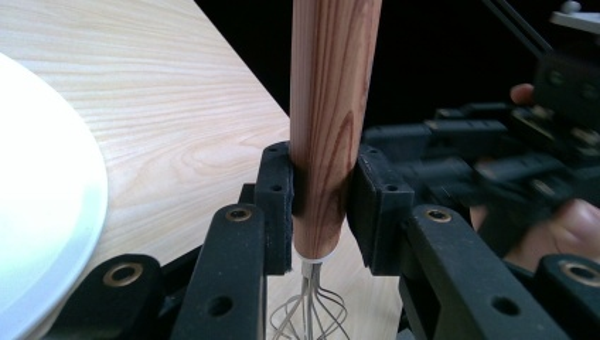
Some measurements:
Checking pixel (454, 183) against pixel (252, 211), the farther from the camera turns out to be pixel (454, 183).
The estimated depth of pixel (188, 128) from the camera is 11.4 in.
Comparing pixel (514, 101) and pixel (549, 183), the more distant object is pixel (514, 101).
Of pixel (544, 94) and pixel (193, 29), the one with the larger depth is pixel (193, 29).
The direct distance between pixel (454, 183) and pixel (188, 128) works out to 9.2 in.
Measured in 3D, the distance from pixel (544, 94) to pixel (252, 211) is 6.9 in.
